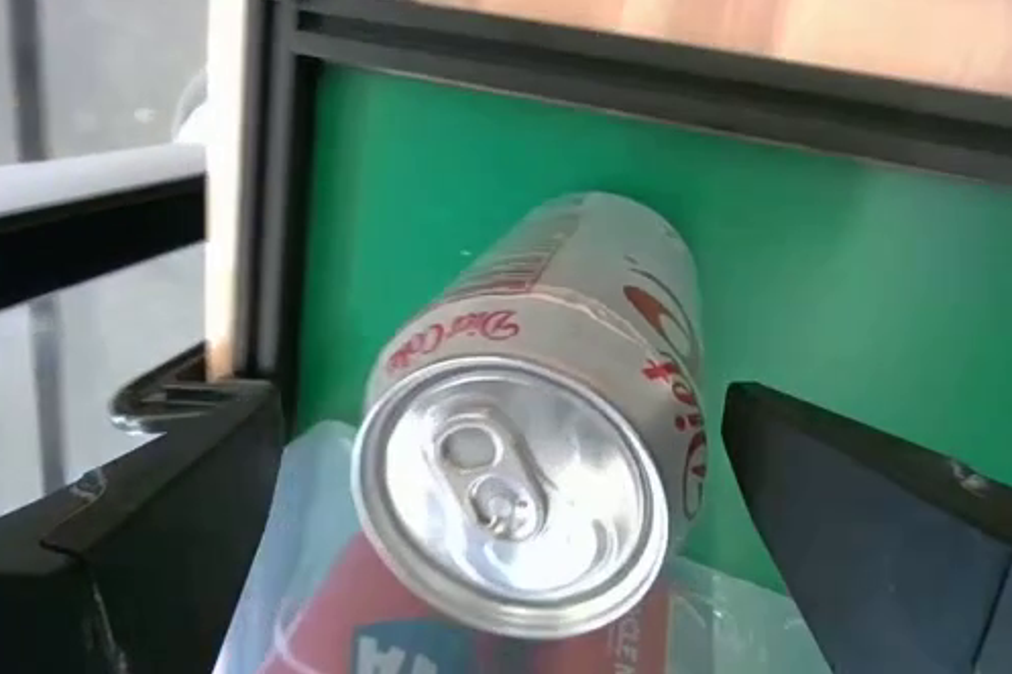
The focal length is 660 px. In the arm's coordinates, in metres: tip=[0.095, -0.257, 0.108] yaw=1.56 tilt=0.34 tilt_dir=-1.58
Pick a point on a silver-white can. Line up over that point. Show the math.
Silver-white can: pixel (544, 463)
Going straight down, the gripper lands at: (520, 422)
Offset right in the picture ~ 0.005 m
Offset up in the picture ~ -0.005 m
Picture right, in the arm's axes = (cos(yaw), sin(yaw)) = (cos(1.56), sin(1.56)) = (0.011, 1.000)
Picture up, in the arm's axes = (-sin(yaw), cos(yaw)) = (-1.000, 0.011)
Move = offset right * picture right + offset up * picture up = 0.005 * (0.011, 1.000) + (-0.005) * (-1.000, 0.011) = (0.005, 0.005) m
New position = tip + move = (0.095, -0.257) + (0.005, 0.005) = (0.100, -0.252) m
Length of the move = sqrt(0.005**2 + 0.005**2) = 0.007 m
Already lined up (within 0.02 m)? 0.007 < 0.02, so yes
